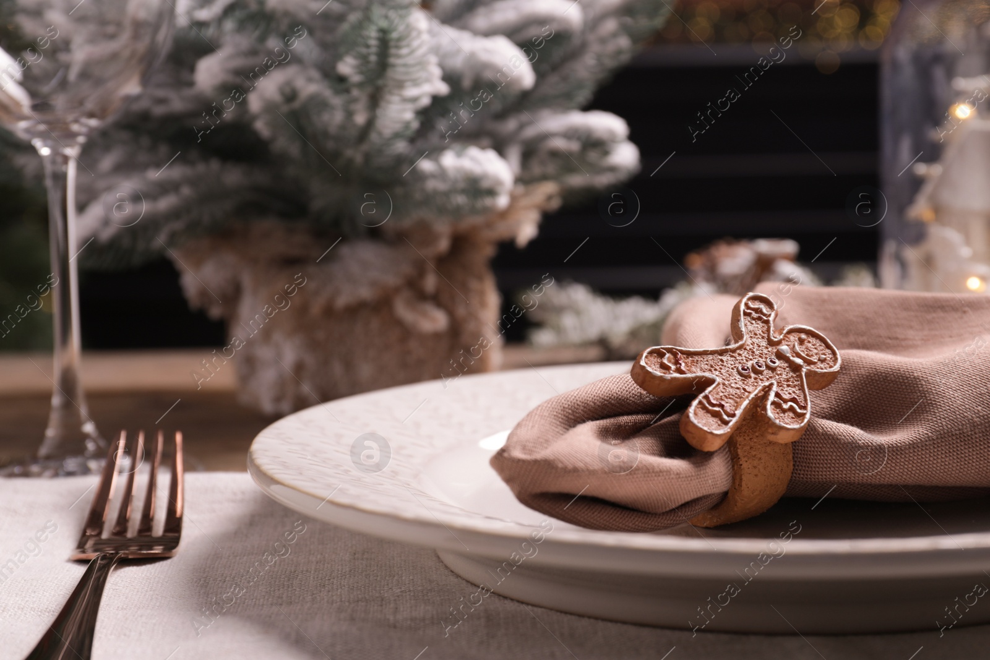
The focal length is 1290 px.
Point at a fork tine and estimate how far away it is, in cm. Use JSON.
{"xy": [104, 492], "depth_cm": 30.3}
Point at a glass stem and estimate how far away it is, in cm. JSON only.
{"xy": [64, 313], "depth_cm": 37.7}
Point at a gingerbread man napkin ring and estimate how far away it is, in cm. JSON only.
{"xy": [745, 400], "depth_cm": 25.1}
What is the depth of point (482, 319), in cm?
43.5
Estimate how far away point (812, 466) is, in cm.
25.5
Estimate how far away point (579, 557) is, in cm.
22.2
